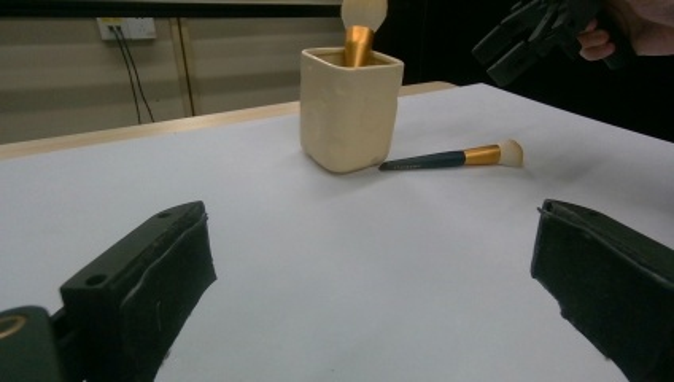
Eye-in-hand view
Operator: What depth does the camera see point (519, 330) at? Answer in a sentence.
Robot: Measured from the camera, point (519, 330) is 21.2 cm away.
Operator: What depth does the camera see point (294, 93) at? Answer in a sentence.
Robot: Measured from the camera, point (294, 93) is 174.2 cm away.
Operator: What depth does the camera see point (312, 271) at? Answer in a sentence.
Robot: Measured from the camera, point (312, 271) is 24.2 cm away.
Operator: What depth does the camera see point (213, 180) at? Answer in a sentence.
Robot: Measured from the camera, point (213, 180) is 33.1 cm away.
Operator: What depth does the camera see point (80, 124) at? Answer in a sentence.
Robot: Measured from the camera, point (80, 124) is 124.1 cm away.
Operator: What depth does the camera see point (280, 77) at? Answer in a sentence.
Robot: Measured from the camera, point (280, 77) is 164.9 cm away.
